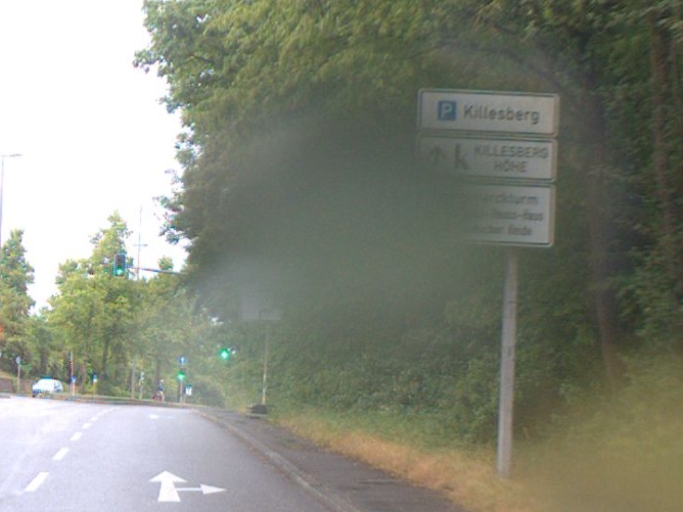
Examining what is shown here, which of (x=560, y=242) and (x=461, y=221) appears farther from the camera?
(x=560, y=242)

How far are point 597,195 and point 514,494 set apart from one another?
600 cm

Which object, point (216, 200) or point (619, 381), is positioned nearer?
point (619, 381)

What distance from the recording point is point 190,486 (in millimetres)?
19302

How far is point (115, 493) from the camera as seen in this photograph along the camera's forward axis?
59.9 ft

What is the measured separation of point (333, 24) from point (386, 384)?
1259cm

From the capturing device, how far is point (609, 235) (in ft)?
67.1

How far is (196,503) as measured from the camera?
17210 millimetres

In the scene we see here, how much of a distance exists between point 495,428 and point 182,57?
6785 millimetres

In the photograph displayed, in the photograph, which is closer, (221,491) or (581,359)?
(221,491)

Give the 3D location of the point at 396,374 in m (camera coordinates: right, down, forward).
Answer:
(1.09, 2.29, 33.65)

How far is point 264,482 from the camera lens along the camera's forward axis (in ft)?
67.6

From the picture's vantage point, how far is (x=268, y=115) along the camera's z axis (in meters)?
19.4

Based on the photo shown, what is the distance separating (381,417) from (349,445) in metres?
0.66

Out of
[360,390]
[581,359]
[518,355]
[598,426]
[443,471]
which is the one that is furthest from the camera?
[360,390]

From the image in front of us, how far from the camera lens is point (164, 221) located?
42381 mm

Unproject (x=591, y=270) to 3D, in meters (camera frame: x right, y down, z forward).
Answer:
(3.04, 0.18, 20.57)

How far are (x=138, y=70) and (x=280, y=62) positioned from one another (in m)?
5.04

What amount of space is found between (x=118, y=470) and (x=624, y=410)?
6.82 metres

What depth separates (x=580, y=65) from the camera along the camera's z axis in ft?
64.9

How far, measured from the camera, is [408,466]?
21.4m

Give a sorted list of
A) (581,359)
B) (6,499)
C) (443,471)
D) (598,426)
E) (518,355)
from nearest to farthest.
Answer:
(6,499), (443,471), (598,426), (581,359), (518,355)

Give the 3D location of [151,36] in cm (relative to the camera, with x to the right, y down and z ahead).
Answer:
(-257, -284, 2239)
